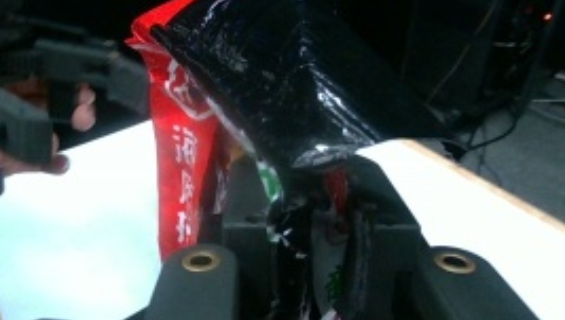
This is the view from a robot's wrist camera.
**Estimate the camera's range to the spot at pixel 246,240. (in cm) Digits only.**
7.7

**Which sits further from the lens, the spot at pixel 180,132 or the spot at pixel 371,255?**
spot at pixel 180,132

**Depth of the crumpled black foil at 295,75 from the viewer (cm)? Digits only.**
8.4

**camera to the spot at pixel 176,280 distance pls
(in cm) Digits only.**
6.7

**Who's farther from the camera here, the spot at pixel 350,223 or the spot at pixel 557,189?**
spot at pixel 557,189

